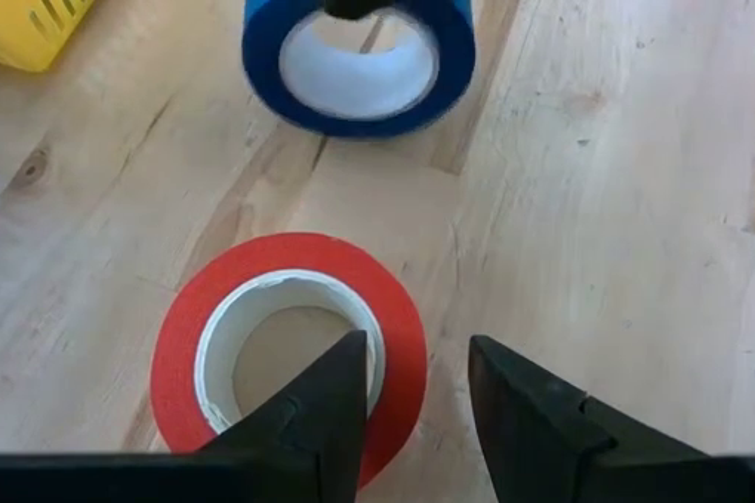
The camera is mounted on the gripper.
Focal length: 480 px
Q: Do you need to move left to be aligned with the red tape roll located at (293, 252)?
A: Yep
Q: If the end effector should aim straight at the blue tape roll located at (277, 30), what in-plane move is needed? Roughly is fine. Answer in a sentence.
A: To face the blue tape roll located at (277, 30) head-on, the hand should translate 33 mm to the left and 70 mm up.
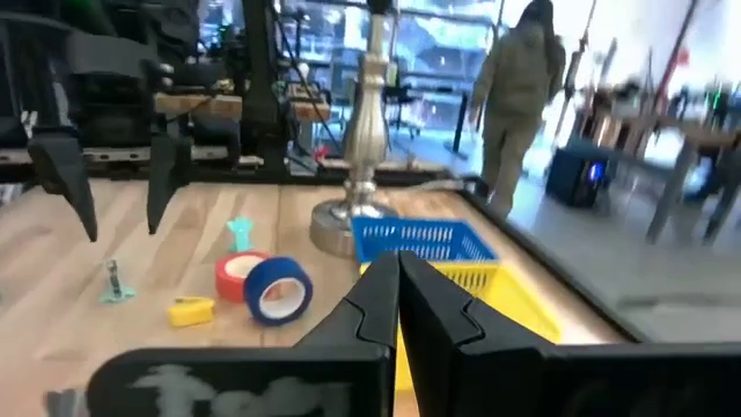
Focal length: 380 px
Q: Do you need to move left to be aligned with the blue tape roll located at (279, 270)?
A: Yep
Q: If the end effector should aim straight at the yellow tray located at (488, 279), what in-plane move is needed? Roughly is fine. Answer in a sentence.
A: To face the yellow tray head-on, the hand should translate 113 mm to the right and 151 mm down.
